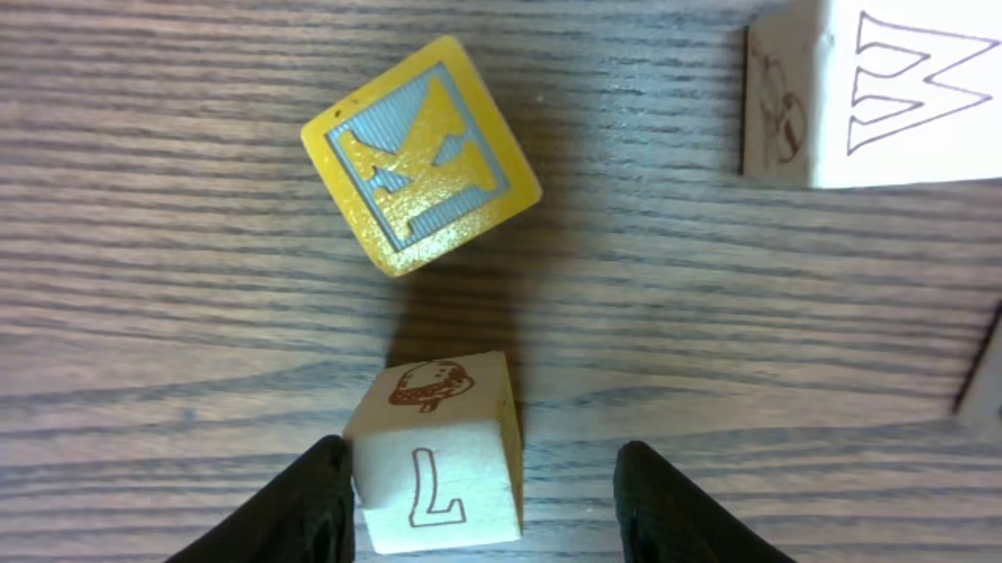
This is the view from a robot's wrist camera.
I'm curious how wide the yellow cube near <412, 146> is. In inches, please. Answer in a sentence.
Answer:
The yellow cube near <412, 146> has a width of 1.2 inches.
